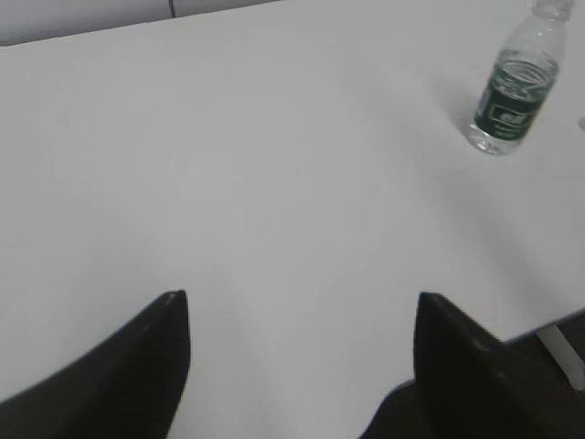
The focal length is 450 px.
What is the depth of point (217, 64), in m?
0.60
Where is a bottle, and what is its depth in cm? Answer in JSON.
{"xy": [514, 87], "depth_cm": 45.2}
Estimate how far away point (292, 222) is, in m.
0.44
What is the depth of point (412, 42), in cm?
64.8
